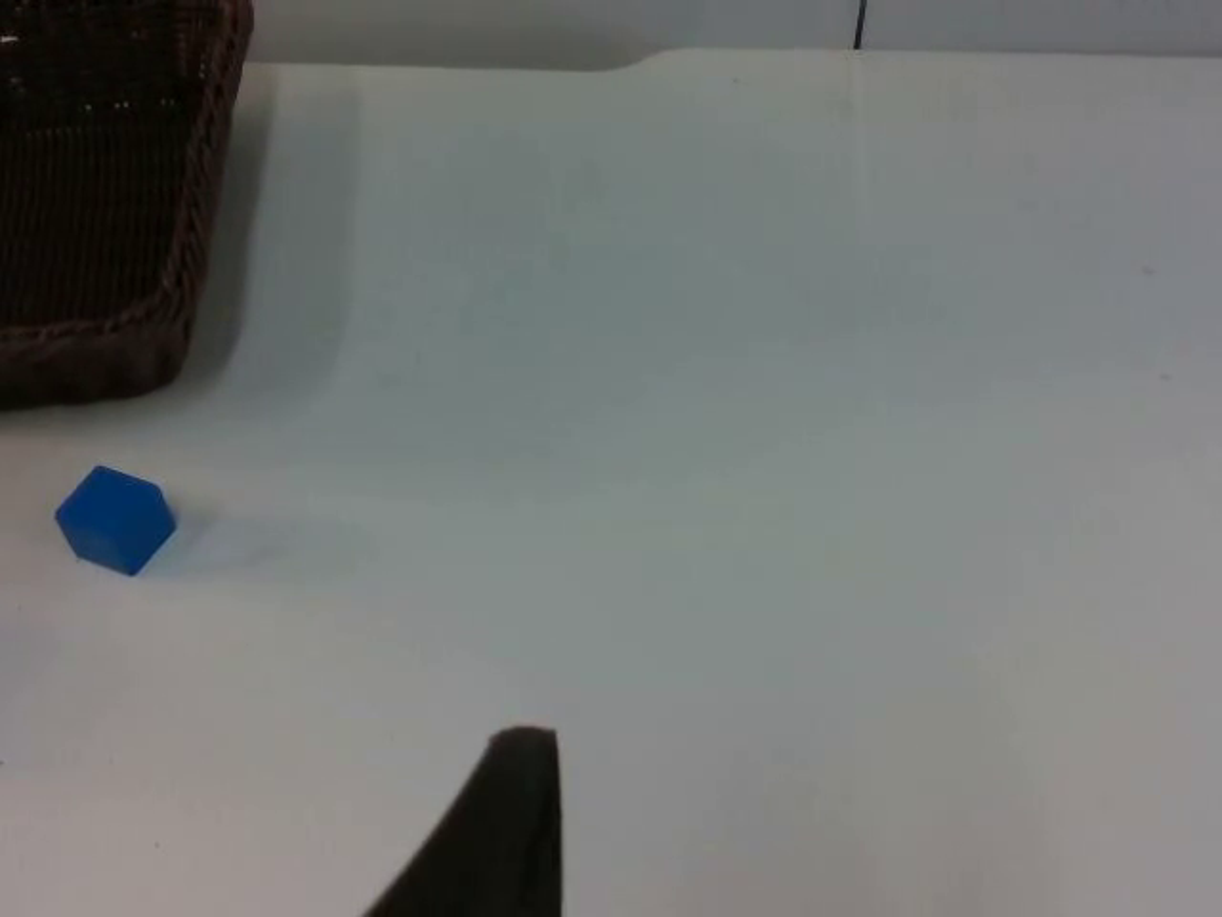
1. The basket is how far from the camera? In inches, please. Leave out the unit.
26.4
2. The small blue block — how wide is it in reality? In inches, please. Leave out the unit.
1.5
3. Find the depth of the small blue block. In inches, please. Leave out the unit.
18.2
